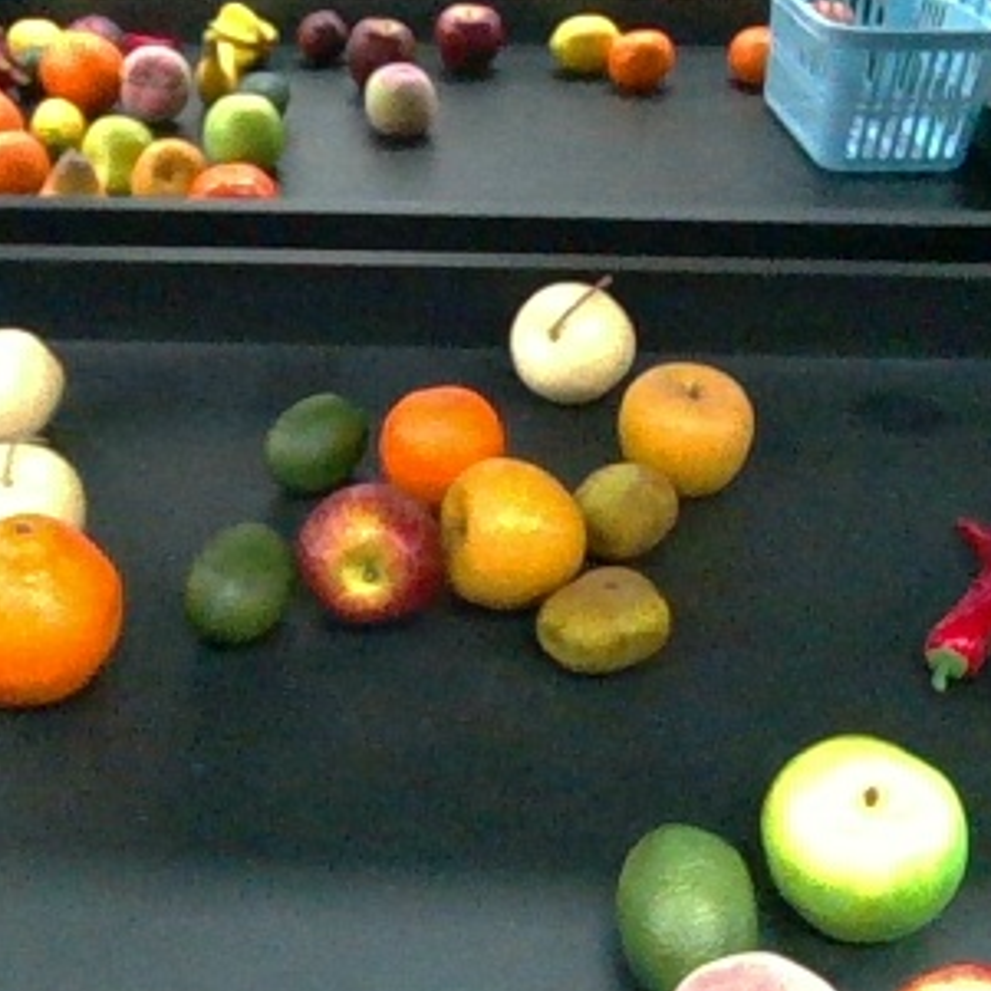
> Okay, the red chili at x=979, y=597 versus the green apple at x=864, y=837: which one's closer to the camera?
I'd say the green apple.
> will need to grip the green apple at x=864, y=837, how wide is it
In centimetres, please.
Roughly 8.4 cm.
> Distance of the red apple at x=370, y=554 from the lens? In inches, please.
About 28.1 in from the camera.
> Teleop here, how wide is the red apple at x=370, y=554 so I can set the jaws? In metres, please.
The red apple at x=370, y=554: about 0.079 m.
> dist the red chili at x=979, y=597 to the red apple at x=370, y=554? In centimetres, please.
34.3 cm
